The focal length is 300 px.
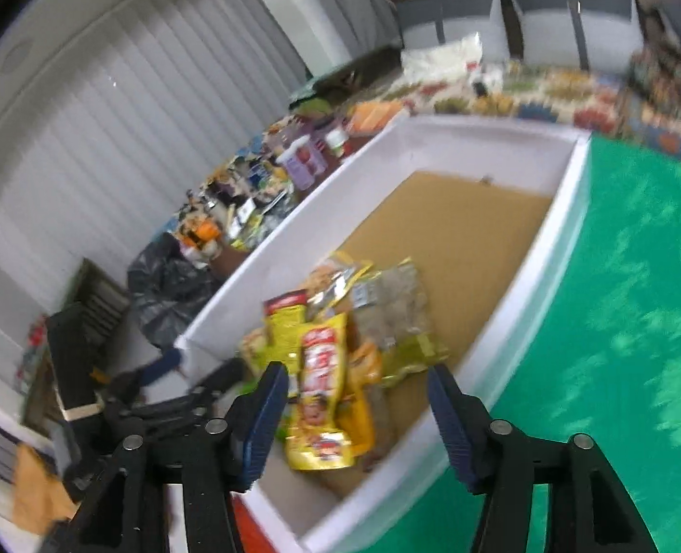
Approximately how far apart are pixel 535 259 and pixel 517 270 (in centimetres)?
12.4

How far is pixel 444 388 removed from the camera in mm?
95

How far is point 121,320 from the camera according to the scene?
2422 mm

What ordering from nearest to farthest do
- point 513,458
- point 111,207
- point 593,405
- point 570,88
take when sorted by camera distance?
point 513,458
point 593,405
point 570,88
point 111,207

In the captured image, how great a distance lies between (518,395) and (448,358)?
0.08 meters

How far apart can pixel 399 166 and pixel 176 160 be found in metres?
2.51

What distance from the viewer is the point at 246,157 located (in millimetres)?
1227

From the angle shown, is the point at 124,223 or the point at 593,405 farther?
the point at 124,223

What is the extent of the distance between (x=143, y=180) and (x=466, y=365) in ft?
9.24

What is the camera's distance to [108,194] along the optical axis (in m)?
1.93

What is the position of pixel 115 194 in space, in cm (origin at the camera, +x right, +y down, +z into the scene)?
(-196.3, -73.5, 197.5)

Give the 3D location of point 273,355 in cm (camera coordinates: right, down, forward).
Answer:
(-8.0, 9.3, 33.7)

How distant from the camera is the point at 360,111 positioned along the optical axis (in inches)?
38.55

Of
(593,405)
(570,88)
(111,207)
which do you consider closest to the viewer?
(593,405)

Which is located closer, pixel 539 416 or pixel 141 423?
pixel 141 423

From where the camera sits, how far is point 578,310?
21.2 cm

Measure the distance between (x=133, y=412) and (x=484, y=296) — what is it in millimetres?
330

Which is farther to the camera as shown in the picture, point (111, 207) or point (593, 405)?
point (111, 207)

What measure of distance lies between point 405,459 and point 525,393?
0.440 feet

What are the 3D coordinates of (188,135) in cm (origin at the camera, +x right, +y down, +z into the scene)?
(-137.5, -127.7, 220.4)

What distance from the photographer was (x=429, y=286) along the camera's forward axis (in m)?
0.32

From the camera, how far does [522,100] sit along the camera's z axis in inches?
24.60

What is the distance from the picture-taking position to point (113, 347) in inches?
88.29
